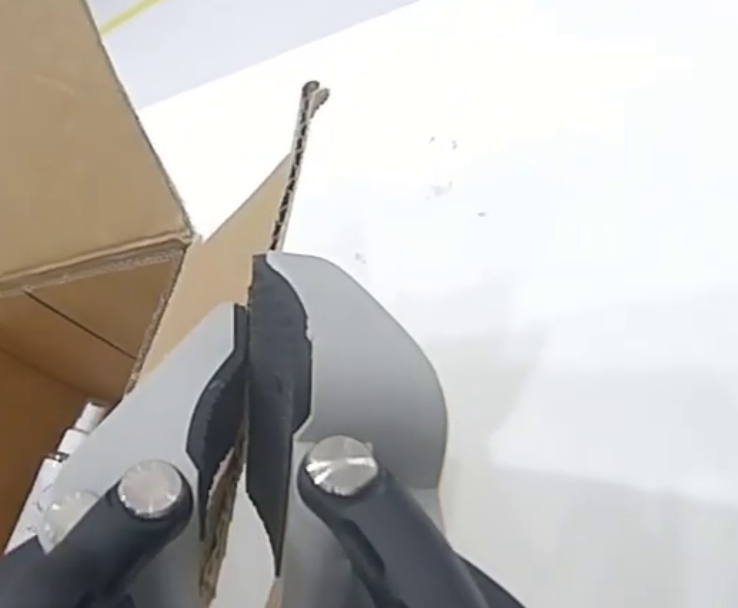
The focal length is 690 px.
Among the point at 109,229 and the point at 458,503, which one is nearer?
the point at 109,229

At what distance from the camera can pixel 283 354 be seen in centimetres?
10.8

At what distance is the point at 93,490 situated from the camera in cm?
8.3

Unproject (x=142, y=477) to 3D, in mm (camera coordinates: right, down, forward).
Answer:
(-28, 22, 81)

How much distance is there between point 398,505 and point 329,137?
467 millimetres

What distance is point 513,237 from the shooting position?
0.38m

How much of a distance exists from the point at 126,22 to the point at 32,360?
10.324ft

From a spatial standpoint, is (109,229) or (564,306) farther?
(564,306)

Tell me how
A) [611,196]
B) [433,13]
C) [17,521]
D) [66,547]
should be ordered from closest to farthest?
[66,547], [611,196], [17,521], [433,13]

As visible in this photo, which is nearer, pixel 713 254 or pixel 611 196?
pixel 713 254

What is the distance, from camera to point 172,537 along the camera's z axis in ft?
0.26

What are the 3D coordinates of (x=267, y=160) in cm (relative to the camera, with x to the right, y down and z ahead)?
(-8.8, -11.6, 56.2)

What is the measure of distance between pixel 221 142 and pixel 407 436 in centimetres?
57.9

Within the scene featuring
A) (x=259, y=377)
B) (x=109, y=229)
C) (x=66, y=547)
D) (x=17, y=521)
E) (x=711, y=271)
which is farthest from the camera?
(x=17, y=521)

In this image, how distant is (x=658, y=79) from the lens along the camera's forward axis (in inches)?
14.57

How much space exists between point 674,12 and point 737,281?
0.17 m

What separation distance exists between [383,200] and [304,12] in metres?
1.82

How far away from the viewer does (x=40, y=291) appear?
32.7cm

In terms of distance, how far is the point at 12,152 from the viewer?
0.28 metres

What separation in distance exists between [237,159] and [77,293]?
0.30 metres

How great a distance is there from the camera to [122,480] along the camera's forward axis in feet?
0.26

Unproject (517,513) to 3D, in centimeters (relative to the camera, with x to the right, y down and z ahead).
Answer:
(6.1, 9.0, 30.1)

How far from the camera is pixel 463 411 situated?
340 millimetres
